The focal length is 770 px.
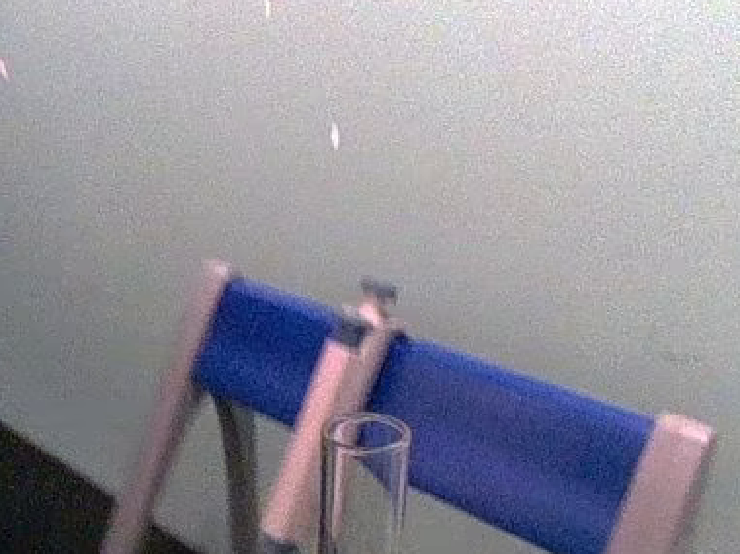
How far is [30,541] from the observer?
600mm

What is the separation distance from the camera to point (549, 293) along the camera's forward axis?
45.8cm

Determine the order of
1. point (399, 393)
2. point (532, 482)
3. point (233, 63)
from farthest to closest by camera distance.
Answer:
point (233, 63) → point (399, 393) → point (532, 482)

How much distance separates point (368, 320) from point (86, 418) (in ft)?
1.53

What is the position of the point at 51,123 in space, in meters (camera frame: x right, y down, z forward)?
(-0.305, -0.147, 0.729)

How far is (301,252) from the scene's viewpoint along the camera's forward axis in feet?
1.85

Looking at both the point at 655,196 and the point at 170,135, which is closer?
the point at 655,196

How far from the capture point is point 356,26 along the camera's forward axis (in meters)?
0.53

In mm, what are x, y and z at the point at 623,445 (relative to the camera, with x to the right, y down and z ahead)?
(105, 71, 322)

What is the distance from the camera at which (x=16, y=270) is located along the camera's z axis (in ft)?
2.56

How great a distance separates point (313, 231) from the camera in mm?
556

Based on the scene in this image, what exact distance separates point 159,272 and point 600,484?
1.451ft

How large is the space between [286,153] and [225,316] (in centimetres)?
16.1

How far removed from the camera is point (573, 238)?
44.9 cm

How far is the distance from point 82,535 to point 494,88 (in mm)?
485

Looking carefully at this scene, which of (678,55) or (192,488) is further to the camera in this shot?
(192,488)

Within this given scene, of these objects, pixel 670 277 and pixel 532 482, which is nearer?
pixel 532 482

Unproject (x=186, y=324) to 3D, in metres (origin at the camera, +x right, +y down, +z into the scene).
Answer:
(-0.112, 0.029, 0.462)

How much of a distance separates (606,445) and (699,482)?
3.9 centimetres

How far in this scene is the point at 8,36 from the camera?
75.9 centimetres

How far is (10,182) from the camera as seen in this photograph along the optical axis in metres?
0.78

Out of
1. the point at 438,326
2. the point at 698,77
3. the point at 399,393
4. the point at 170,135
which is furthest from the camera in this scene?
the point at 170,135

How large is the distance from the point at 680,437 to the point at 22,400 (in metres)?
0.69
